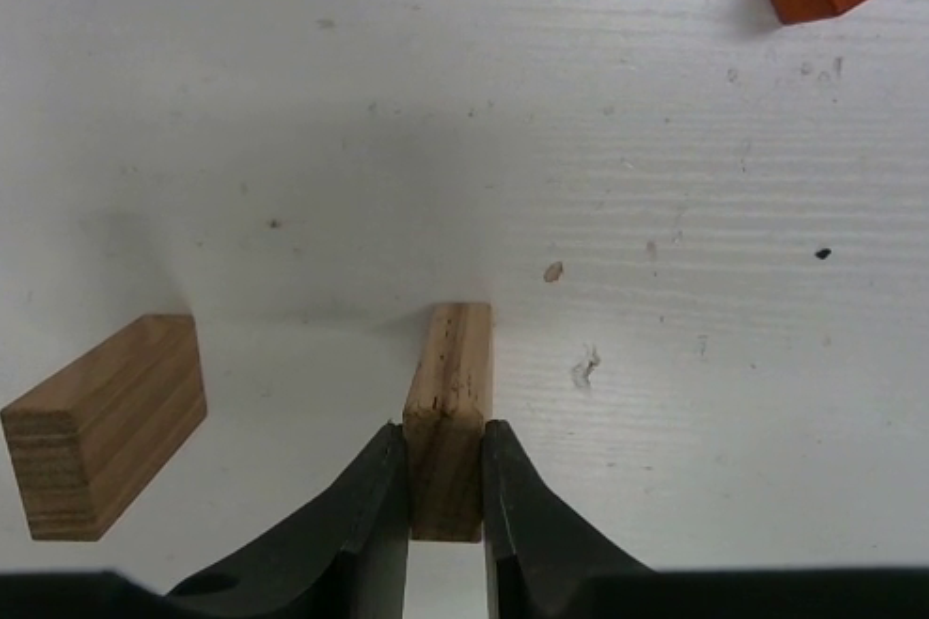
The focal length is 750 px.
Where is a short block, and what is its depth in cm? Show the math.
Position in the image: (450, 379)
Endpoints: (403, 420), (485, 422)
Size in pixels = √((485 - 403)² + (422 - 420)²) = 82 px
Real size ≈ 1.5 cm
Depth = focal length × real size / size in pixels = 750 × 1.5 / 82 = 13.7 cm
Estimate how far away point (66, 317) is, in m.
0.196
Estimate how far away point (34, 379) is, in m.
0.203
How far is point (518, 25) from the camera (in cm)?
16.7
